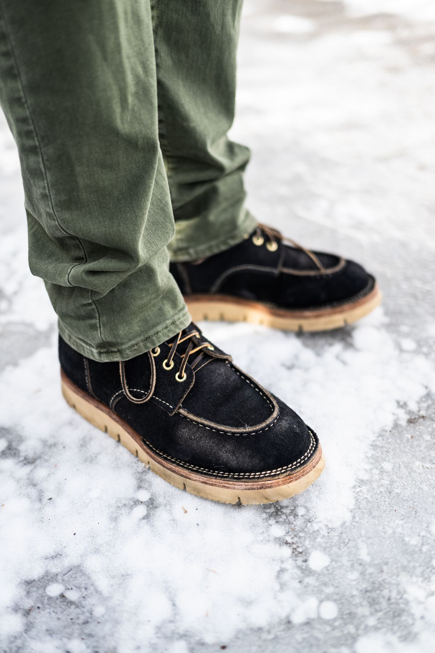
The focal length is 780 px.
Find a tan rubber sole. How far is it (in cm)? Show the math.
Location: (191, 477)
Edges: (62, 393), (293, 495)
Span in the image = sqrt((293 - 62)^2 + (495 - 393)^2) = 253 px
Real span ≈ 22.6 cm
Distance = focal length * real span / span in the image = 780 * 22.6 / 253 = 69.7 cm
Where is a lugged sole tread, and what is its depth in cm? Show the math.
Location: (280, 316)
Edges: (188, 308), (370, 312)
Span in the image = sqrt((370 - 188)^2 + (312 - 308)^2) = 182 px
Real span ≈ 20.8 cm
Distance = focal length * real span / span in the image = 780 * 20.8 / 182 = 89.1 cm
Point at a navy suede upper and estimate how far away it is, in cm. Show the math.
Location: (199, 413)
Edges: (61, 360), (313, 454)
Span in the image = sqrt((313 - 61)^2 + (454 - 360)^2) = 269 px
Real span ≈ 24.3 cm
Distance = focal length * real span / span in the image = 780 * 24.3 / 269 = 70.5 cm
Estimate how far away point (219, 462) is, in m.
0.684
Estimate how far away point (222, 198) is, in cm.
83.4
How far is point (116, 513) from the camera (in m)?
0.692
